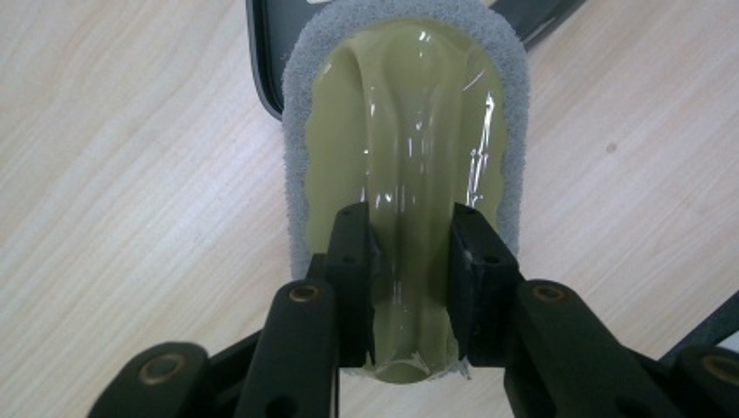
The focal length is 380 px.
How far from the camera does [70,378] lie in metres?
0.238

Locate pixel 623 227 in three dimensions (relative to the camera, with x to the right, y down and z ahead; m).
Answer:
(0.170, 0.012, 0.252)

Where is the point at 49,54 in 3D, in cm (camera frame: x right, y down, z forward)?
(-16.7, -8.1, 19.6)

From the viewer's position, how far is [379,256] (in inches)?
3.69

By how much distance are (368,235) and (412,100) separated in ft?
0.112

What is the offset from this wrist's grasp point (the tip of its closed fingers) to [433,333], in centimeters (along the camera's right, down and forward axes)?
(0.6, 2.4, -1.8)

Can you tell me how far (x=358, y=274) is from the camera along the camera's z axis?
0.245ft

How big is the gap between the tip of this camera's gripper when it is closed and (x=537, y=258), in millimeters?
173

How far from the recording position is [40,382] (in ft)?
0.775

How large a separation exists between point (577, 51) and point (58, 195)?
1.021 feet

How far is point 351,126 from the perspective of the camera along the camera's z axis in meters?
0.102

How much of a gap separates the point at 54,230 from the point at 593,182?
0.328 m

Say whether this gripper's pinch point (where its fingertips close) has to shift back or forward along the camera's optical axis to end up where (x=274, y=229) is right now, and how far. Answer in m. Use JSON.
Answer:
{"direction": "forward", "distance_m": 0.115}

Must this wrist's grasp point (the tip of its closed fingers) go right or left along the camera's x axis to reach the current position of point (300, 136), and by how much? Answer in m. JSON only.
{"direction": "left", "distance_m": 0.032}

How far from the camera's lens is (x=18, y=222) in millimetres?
214

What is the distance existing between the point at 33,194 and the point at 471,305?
0.250 meters

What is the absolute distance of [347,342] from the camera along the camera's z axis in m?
0.078

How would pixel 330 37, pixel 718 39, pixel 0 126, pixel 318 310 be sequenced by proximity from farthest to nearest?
1. pixel 718 39
2. pixel 0 126
3. pixel 330 37
4. pixel 318 310

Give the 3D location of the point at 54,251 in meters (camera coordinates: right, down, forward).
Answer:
(-0.184, 0.025, 0.219)

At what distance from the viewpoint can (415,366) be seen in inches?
3.85

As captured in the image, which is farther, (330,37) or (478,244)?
(330,37)

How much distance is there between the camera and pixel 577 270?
257mm

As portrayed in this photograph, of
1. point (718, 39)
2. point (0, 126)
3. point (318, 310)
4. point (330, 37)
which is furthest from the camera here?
point (718, 39)

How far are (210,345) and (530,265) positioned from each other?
0.216 meters

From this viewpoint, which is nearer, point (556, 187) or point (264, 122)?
point (264, 122)

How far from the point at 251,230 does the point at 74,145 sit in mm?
106

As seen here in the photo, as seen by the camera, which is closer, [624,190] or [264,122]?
[264,122]
